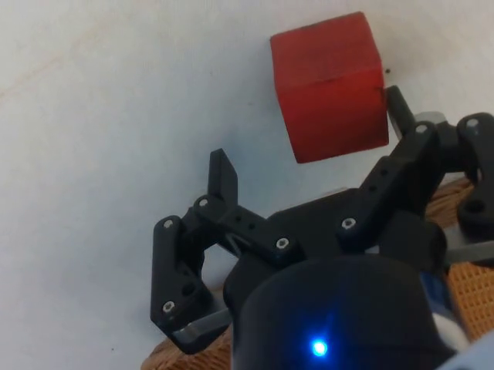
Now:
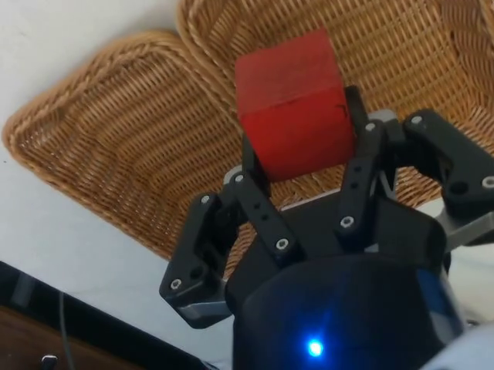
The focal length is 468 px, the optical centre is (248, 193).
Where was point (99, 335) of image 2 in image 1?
out of view
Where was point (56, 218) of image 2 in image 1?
out of view
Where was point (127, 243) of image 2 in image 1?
out of view
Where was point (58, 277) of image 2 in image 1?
out of view
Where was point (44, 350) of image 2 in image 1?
out of view
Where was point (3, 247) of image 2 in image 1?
out of view
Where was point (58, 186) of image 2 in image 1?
out of view
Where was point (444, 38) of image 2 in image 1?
out of view
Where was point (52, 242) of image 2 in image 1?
out of view
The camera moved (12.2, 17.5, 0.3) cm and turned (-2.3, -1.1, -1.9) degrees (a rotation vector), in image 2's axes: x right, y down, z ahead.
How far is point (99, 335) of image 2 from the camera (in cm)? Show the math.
In image 1: out of view, so can't triangulate
Estimated depth ≈ 99.5 cm
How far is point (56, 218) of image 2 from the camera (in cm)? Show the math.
In image 1: out of view, so can't triangulate
Estimated depth ≈ 58.4 cm
